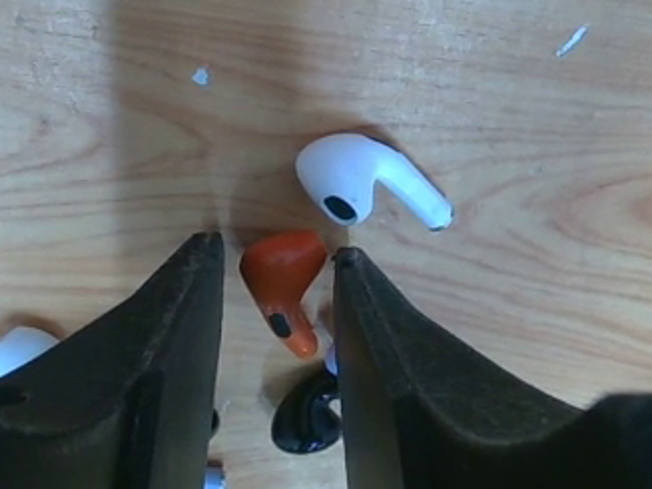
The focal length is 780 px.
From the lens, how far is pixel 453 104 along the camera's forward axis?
0.455 ft

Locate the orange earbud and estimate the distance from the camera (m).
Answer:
(282, 280), 0.147 m

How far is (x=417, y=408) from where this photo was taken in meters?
0.075

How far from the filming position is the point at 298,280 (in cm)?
14.8

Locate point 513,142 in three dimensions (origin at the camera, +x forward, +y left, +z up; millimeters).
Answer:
(145, -34, 19)

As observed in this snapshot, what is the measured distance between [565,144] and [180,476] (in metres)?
0.091

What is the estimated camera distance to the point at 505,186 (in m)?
0.150

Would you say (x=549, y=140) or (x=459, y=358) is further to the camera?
(x=549, y=140)

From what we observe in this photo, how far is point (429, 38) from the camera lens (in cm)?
13.1

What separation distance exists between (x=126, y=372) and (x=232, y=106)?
0.062 meters

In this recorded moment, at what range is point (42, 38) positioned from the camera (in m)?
0.122

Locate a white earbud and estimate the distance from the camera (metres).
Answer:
[363, 180], 0.133 metres

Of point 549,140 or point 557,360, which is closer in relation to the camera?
point 549,140

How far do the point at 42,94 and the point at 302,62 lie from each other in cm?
4.4

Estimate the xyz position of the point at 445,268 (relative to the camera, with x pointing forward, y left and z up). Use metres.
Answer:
(0.160, -0.024, -0.004)

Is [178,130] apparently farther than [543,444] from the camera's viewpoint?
Yes

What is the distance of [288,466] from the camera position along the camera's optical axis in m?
0.190

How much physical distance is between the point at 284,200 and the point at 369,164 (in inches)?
0.77

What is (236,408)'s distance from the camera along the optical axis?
177 millimetres
